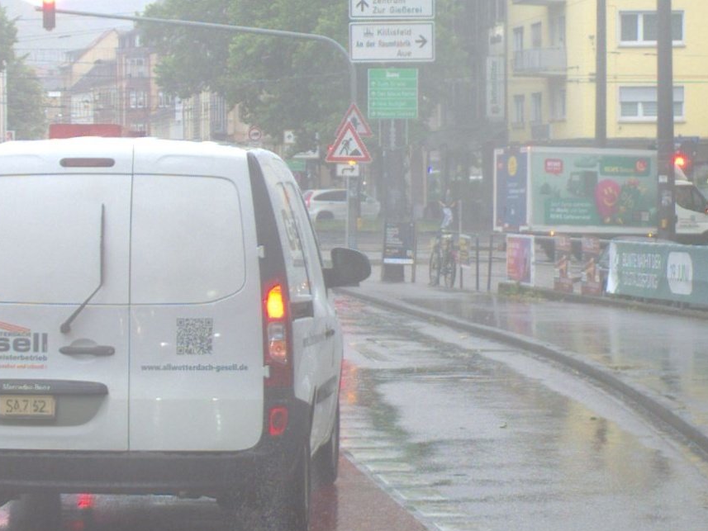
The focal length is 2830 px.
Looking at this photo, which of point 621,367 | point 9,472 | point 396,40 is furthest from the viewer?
point 396,40

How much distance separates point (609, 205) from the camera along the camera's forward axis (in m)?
75.0

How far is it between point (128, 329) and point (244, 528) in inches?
36.9

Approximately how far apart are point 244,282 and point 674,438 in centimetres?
748

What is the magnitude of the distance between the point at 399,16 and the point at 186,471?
154 feet

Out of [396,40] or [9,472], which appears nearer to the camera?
[9,472]

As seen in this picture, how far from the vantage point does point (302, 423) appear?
38.2 ft

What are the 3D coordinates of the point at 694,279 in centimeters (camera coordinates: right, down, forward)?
(430, 17, 3586)

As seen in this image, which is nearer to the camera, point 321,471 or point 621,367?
point 321,471

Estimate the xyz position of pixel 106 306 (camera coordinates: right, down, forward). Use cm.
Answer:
(-101, 17, 1154)

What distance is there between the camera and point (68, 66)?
11.6m

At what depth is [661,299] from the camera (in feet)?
125

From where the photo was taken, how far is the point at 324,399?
1184 centimetres

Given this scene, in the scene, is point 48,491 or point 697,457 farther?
point 697,457

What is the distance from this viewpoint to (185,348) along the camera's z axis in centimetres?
1158

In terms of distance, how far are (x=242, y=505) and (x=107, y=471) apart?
591 millimetres

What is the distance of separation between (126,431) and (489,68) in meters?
47.0

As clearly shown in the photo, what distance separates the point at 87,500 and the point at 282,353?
1.00 metres

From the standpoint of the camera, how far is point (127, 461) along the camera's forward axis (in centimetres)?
1153

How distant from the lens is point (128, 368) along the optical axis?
11.6m

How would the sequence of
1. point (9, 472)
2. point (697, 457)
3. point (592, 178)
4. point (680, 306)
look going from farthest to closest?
point (592, 178) > point (680, 306) > point (697, 457) > point (9, 472)

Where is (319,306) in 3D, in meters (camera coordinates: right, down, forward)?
(-0.15, 0.18, 11.96)

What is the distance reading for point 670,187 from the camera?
248ft
